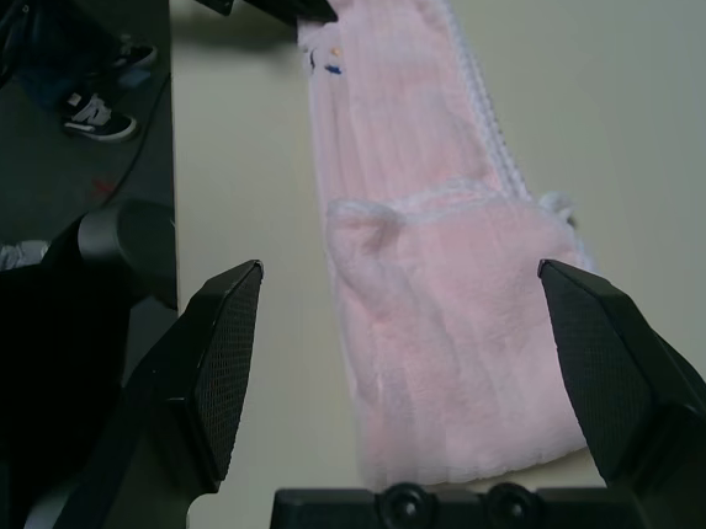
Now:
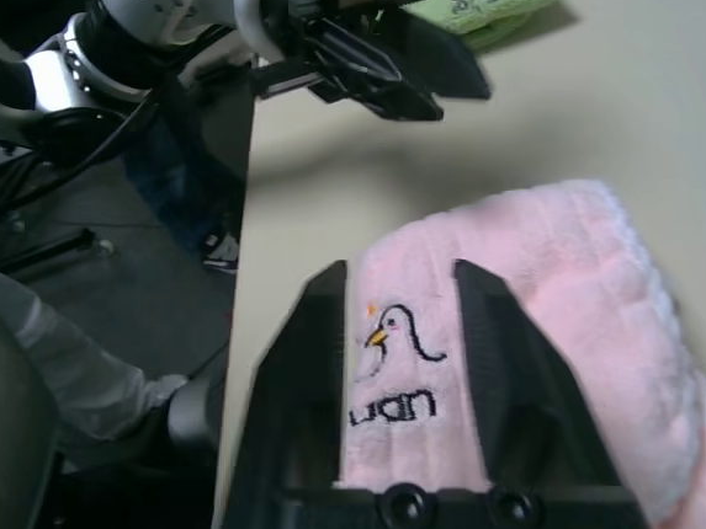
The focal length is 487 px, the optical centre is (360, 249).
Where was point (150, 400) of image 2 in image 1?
[9, 264]
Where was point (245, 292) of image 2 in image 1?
[187, 110]
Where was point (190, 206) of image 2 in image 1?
[48, 55]
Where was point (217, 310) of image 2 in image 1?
[82, 177]
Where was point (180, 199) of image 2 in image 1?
[36, 46]
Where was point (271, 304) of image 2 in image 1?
[215, 120]
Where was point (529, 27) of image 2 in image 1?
out of view
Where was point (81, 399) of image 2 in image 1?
out of view
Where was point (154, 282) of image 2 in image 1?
out of view
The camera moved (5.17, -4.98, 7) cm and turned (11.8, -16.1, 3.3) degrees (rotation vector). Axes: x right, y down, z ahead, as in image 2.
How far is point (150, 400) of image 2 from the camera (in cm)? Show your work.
Match in image 1: (9, 264)
Lens distortion: small
With the camera's turn undone = (9, 264) rotated by (-11.8, 16.1, -3.3) degrees = (183, 372)
Disparity in x = 183 - 150 = 33 px
Pixels from centre = 183 - 360 = -177 px
Depth = (focal length * move right - pixels from centre * move ahead) / disparity = (487 * 5.17 - (-177) * 7) / 33 = (2517.79 - (-1239)) / 33 = 3756.79 / 33 = 113.8 cm
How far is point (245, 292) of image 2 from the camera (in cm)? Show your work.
Match in image 1: (187, 110)
Lens distortion: small
With the camera's turn undone = (187, 110) rotated by (-11.8, 16.1, -3.3) degrees = (330, 225)
Disparity in x = 330 - 245 = 85 px
Pixels from centre = 330 - 360 = -30 px
Depth = (focal length * move right - pixels from centre * move ahead) / disparity = (487 * 5.17 - (-30) * 7) / 85 = (2517.79 - (-210)) / 85 = 2727.79 / 85 = 32.1 cm
